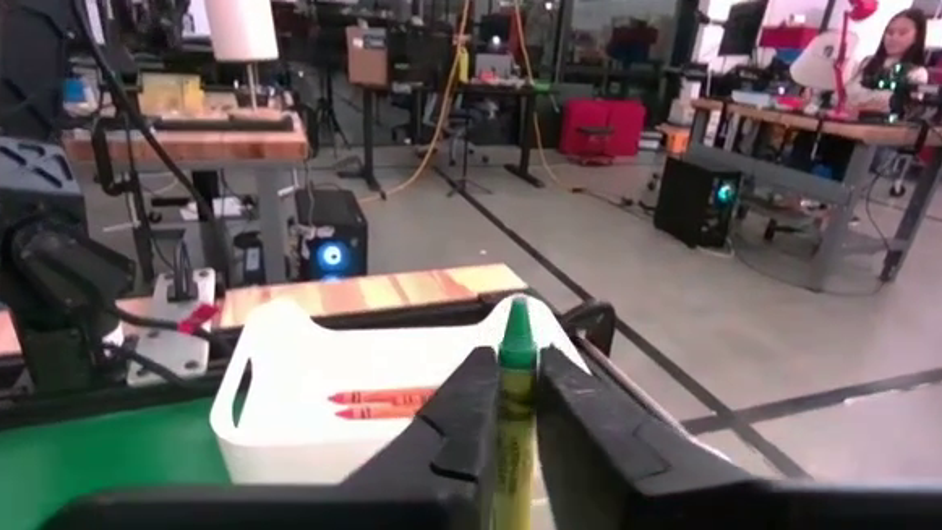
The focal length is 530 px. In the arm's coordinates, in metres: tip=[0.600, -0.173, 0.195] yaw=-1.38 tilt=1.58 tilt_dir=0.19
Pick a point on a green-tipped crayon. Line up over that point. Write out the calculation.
Green-tipped crayon: pixel (518, 389)
Where the gripper would land: (525, 377)
Offset right in the image ~ -0.002 m
Offset up in the image ~ -0.008 m
Image right, in the arm's axes = (cos(yaw), sin(yaw)) = (cos(-1.38), sin(-1.38)) = (0.190, -0.982)
Image up, in the arm's axes = (-sin(yaw), cos(yaw)) = (0.982, 0.190)
Move = offset right * image right + offset up * image up = -0.002 * (0.190, -0.982) + (-0.008) * (0.982, 0.190) = (-0.008, 0.000) m
Target = tip + move = (0.600, -0.173) + (-0.008, 0.000) = (0.592, -0.173) m
Length of the move = sqrt((-0.008)**2 + 0.000**2) = 0.008 m
Already lined up (within 0.02 m)? 0.008 < 0.02, so yes
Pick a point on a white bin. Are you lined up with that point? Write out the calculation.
White bin: pixel (308, 404)
Where the gripper would land: (525, 377)
Offset right in the image ~ -0.106 m
Offset up in the image ~ 0.181 m (as if seen from straight overhead; perspective puts the point's pixel below the landing spot)
Image right, in the arm's axes = (cos(yaw), sin(yaw)) = (cos(-1.38), sin(-1.38)) = (0.190, -0.982)
Image up, in the arm's axes = (-sin(yaw), cos(yaw)) = (0.982, 0.190)
Move = offset right * image right + offset up * image up = -0.106 * (0.190, -0.982) + 0.181 * (0.982, 0.190) = (0.158, 0.138) m
Target = tip + move = (0.600, -0.173) + (0.158, 0.138) = (0.758, -0.035) m
Length of the move = sqrt(0.158**2 + 0.138**2) = 0.210 m
Lined up (within 0.02 m)? 0.210 >= 0.02, so no
